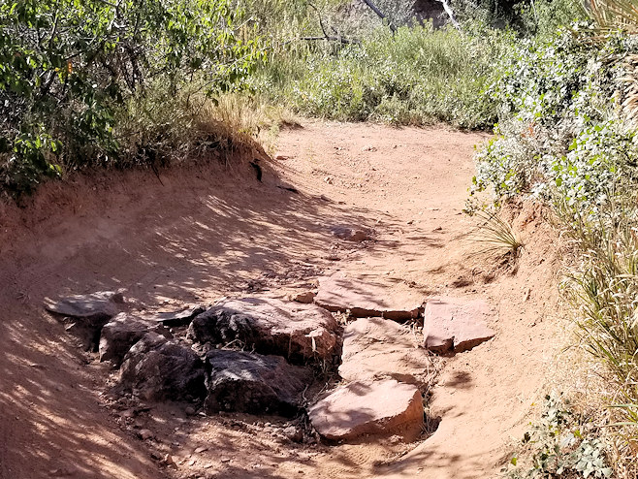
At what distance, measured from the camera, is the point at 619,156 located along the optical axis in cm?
540

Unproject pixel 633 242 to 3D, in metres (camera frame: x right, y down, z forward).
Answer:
(1.50, 0.02, 4.48)

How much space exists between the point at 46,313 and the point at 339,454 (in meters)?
2.24

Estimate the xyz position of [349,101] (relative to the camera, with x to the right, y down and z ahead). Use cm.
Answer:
(41, -183, 1270)

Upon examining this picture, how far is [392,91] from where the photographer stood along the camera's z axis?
43.0 ft

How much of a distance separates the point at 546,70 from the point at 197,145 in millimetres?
3218

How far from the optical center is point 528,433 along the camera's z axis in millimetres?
4384

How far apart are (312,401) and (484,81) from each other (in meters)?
7.52

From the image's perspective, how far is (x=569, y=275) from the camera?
497 centimetres

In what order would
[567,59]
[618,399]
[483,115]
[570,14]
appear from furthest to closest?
[483,115]
[570,14]
[567,59]
[618,399]

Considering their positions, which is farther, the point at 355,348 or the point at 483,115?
the point at 483,115

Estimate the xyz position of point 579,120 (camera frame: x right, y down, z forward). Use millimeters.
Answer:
(1630, -741, 5918)

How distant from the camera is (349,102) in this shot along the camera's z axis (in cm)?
1269

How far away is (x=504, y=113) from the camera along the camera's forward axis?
842cm

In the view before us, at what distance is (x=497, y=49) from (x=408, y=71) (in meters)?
1.27

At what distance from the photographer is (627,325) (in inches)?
157

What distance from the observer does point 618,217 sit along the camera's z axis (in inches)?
190

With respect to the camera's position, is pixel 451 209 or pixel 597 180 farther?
pixel 451 209

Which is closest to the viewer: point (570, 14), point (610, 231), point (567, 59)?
point (610, 231)

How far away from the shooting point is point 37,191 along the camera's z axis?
6.96 metres

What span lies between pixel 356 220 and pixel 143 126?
211 cm

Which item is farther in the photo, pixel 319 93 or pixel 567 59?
pixel 319 93

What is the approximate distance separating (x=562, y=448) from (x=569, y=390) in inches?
15.2
